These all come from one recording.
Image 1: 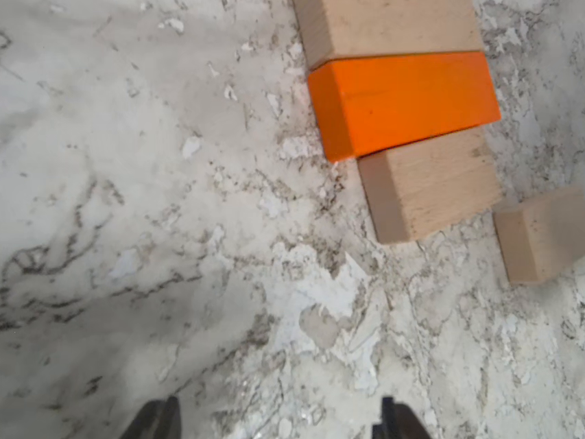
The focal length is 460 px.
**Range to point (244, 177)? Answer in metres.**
0.133m

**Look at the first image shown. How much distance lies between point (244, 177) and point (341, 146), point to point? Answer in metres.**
0.033m

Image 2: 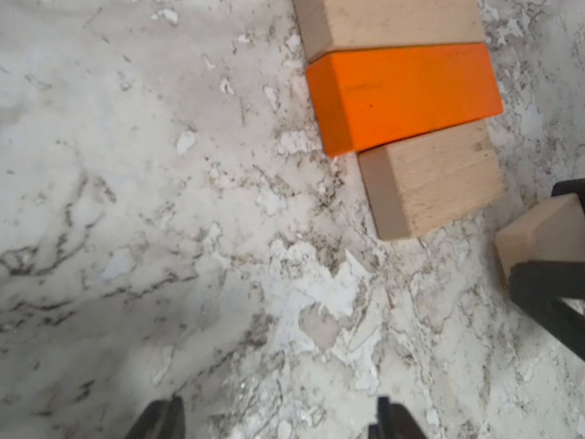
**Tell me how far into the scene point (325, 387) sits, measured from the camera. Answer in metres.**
0.141m

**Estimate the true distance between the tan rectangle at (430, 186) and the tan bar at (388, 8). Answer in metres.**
0.059m

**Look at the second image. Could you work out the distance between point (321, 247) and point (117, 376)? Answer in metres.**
0.066m

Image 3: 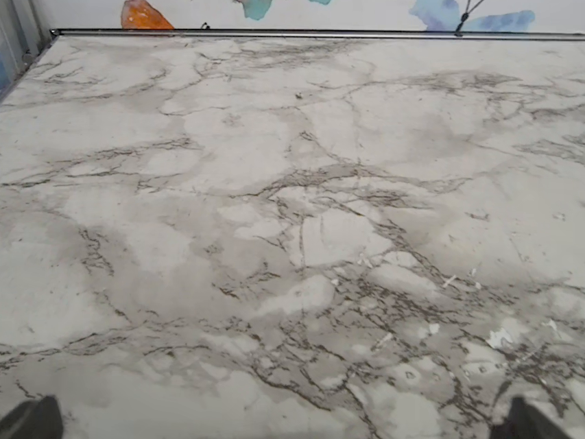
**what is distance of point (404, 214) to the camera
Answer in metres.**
0.285m

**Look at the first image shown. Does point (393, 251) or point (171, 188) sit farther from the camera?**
point (393, 251)

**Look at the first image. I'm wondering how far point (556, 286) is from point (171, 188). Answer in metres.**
0.195m

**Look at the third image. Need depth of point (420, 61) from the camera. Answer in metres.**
0.412m

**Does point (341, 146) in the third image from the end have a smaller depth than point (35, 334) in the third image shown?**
yes

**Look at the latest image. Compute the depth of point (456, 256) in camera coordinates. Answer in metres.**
0.265m

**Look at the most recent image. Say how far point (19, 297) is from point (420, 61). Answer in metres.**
0.355m

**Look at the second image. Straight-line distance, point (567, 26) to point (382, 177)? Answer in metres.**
0.206m

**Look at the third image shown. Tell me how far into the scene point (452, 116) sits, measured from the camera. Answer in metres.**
0.356m

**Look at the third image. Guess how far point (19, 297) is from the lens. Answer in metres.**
0.239m

